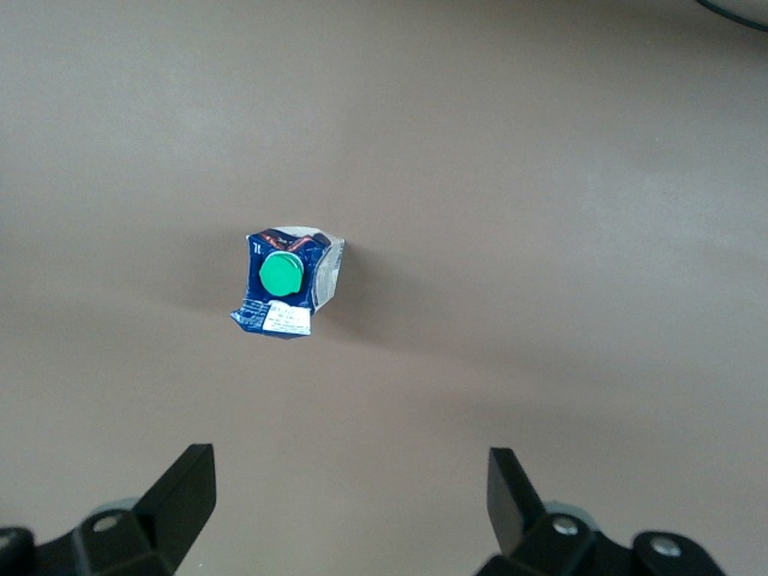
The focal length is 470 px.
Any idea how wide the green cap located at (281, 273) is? 0.034 meters
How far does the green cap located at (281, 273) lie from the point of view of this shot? 0.363 meters
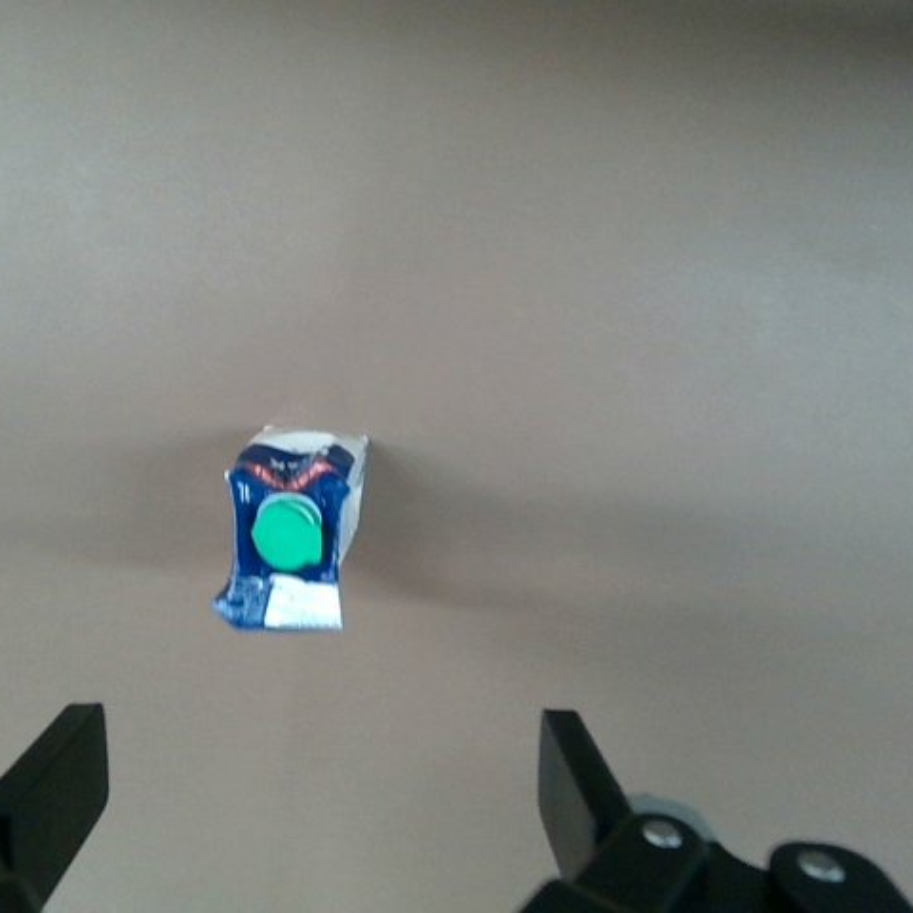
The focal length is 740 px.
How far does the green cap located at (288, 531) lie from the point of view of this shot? 0.352 meters
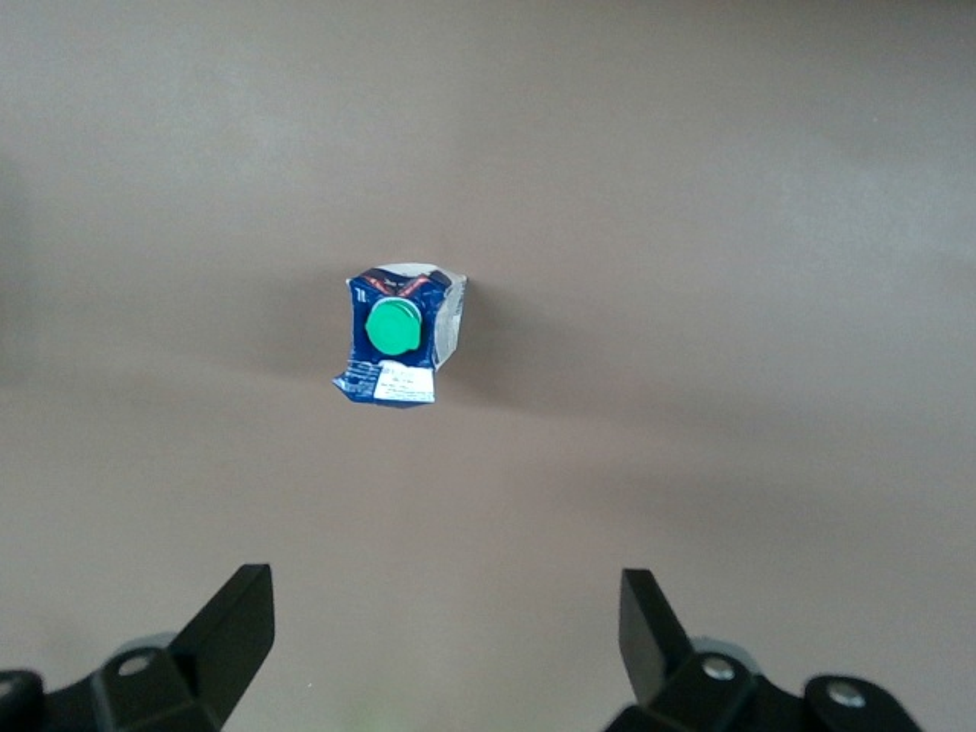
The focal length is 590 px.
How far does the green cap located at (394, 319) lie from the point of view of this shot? 0.362 meters
